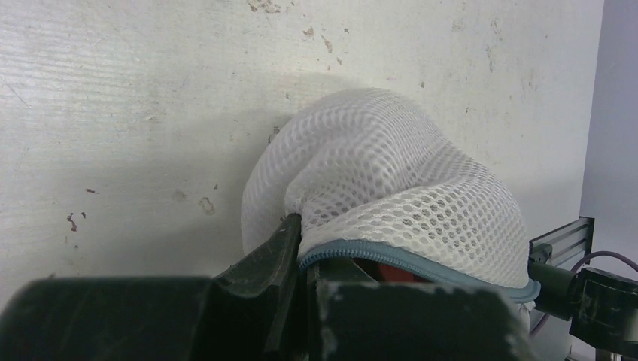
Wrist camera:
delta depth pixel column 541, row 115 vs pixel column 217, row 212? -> about 25 cm
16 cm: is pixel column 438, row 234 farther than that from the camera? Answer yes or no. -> no
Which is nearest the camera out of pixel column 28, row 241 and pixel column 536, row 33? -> pixel column 28, row 241
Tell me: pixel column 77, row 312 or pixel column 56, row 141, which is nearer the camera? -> pixel column 77, row 312
